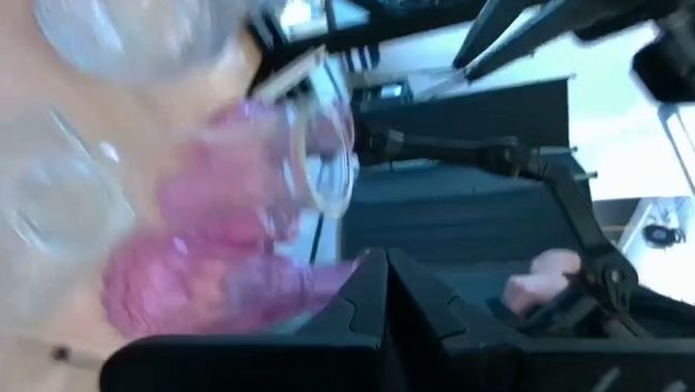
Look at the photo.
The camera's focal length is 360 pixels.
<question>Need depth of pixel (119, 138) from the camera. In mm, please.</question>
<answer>214 mm or so.</answer>
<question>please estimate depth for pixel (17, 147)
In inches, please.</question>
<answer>Approximately 6 in.</answer>
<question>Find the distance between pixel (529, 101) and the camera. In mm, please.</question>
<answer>Somewhere near 2317 mm.</answer>
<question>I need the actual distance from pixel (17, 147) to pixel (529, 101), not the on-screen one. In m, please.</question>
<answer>Around 2.61 m, point to point.</answer>
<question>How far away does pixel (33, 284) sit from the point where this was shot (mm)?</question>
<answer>It's roughly 162 mm from the lens.</answer>
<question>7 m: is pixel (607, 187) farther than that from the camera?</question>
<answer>no</answer>
